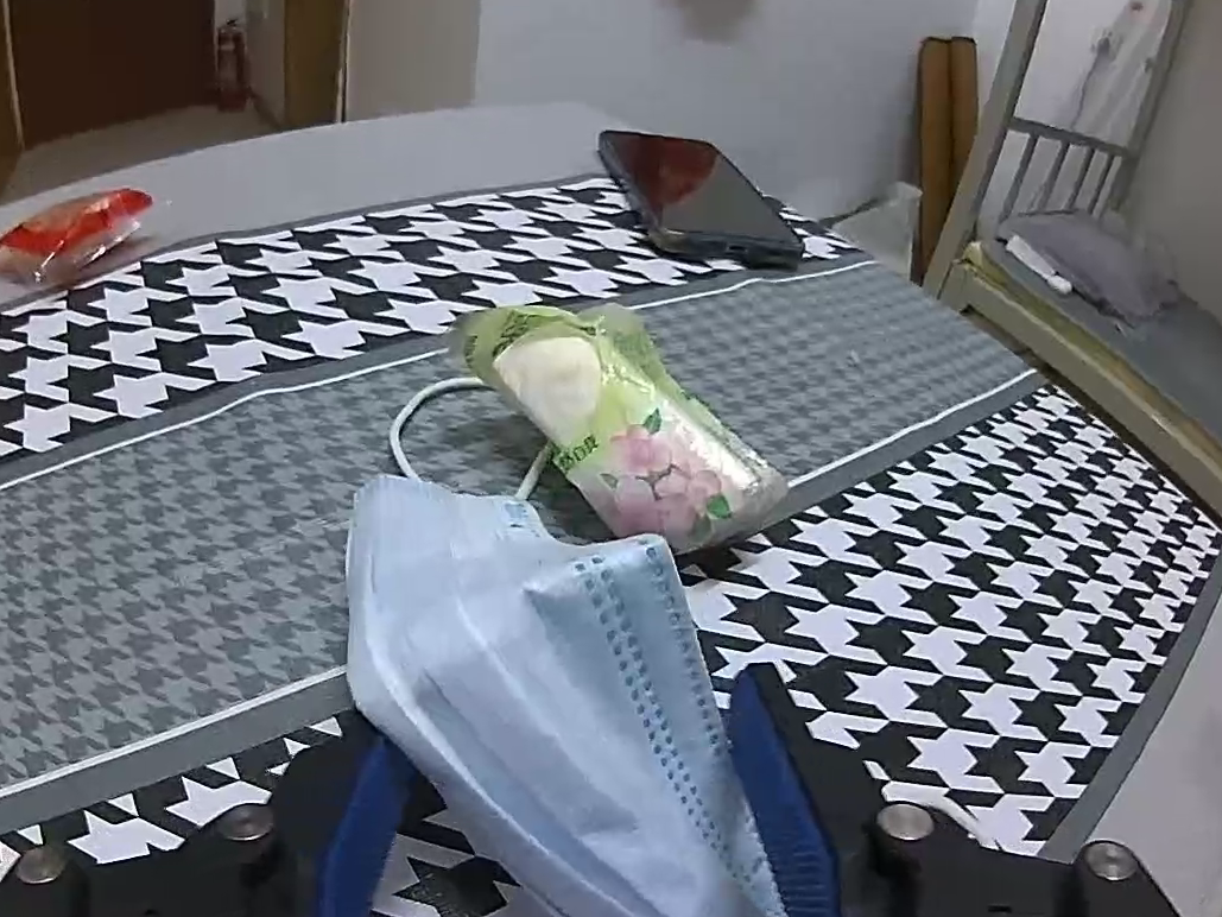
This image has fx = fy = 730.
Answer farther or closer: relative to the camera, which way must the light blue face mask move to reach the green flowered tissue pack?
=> Farther
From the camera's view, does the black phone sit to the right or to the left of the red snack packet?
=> Right
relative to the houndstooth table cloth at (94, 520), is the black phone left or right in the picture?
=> Right
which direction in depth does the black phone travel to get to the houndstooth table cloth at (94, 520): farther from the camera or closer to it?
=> Closer
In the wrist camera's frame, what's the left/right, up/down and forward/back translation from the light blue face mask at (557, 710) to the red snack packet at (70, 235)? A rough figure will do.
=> 8 inches left, 6 inches up, 6 inches forward
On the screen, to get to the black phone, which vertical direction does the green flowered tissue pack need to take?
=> Up
